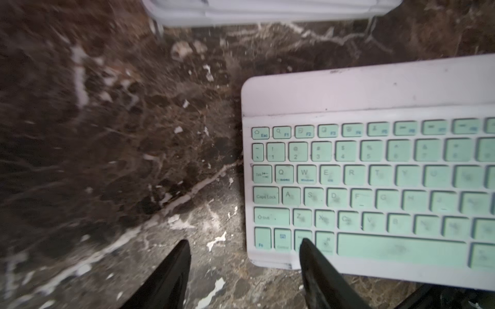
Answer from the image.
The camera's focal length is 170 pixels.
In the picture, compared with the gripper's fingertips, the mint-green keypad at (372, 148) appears higher.
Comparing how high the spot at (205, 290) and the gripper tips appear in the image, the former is lower.
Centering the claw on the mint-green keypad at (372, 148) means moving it 92 mm right and 33 mm up.
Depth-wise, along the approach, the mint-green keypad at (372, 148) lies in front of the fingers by 49 mm.
